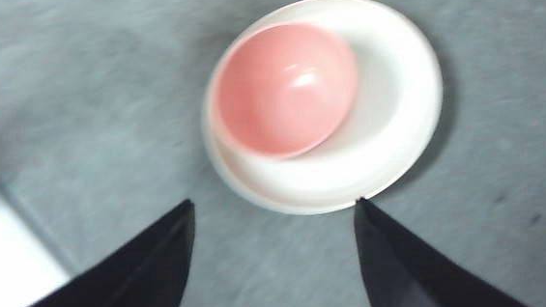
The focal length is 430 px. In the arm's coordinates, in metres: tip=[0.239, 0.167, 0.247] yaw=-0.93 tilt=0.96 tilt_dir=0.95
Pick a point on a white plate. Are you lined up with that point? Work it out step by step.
White plate: pixel (400, 111)
Where the gripper would land, going straight down: (400, 302)
Offset right in the image ~ 0.022 m
Offset up in the image ~ 0.137 m
Image right, in the arm's axes = (cos(yaw), sin(yaw)) = (cos(-0.93), sin(-0.93)) = (0.598, -0.802)
Image up, in the arm's axes = (-sin(yaw), cos(yaw)) = (0.802, 0.598)
Move = offset right * image right + offset up * image up = 0.022 * (0.598, -0.802) + 0.137 * (0.802, 0.598) = (0.123, 0.064) m
Target = tip + move = (0.239, 0.167) + (0.123, 0.064) = (0.362, 0.231) m
Length of the move = sqrt(0.123**2 + 0.064**2) = 0.139 m
Lined up (within 0.02 m)? 0.139 >= 0.02, so no
